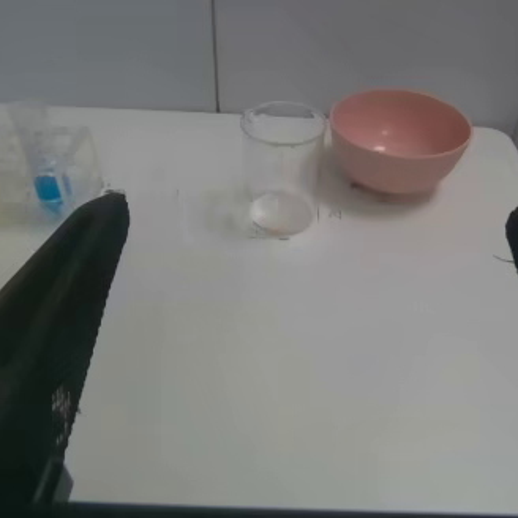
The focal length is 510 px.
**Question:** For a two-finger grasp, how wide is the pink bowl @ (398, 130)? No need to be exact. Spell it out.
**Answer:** fourteen centimetres

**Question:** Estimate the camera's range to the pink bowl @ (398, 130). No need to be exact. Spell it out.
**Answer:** sixty centimetres

